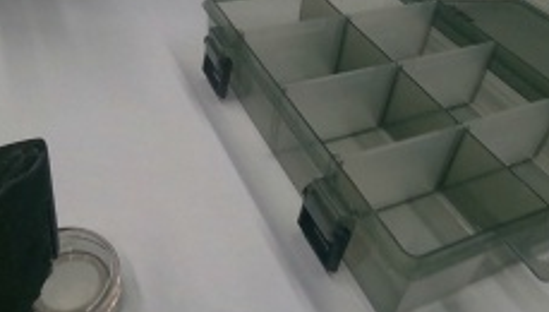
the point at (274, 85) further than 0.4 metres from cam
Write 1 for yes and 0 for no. 0
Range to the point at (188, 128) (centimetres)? 26.6 centimetres, roughly.
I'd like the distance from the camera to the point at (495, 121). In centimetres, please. The camera is 22.9 centimetres from the point at (495, 121).
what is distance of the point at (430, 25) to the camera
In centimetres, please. Looks like 31.1 centimetres.
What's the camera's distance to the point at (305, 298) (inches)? It's about 8.0 inches away.
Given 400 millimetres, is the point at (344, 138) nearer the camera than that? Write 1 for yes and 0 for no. 1
